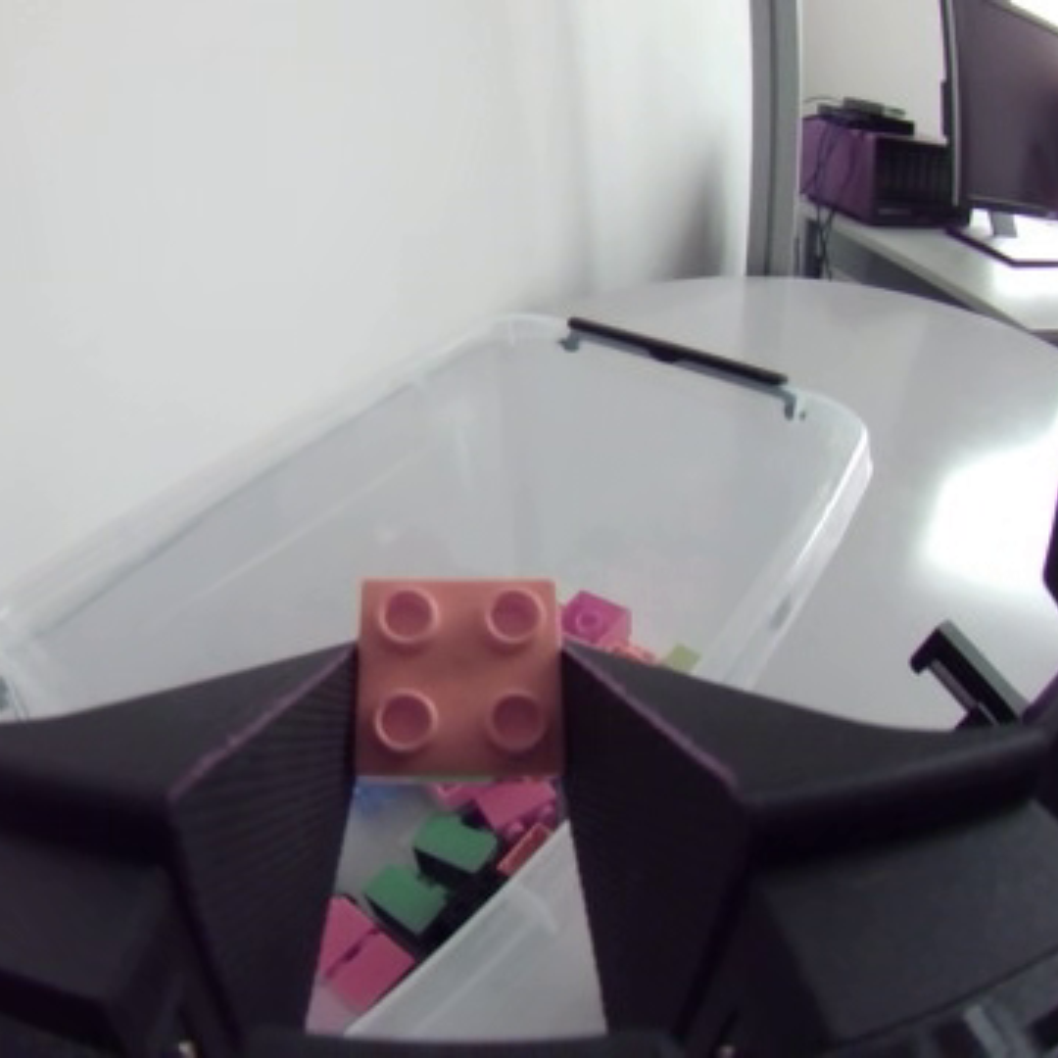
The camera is 298 millimetres above the work surface.
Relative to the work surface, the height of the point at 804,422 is 167 millimetres.
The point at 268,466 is 168 millimetres above the work surface.
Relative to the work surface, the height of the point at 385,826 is 0 millimetres.
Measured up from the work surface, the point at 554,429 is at 126 millimetres.
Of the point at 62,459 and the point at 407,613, the point at 407,613 is higher.
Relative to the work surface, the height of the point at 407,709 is 217 millimetres.
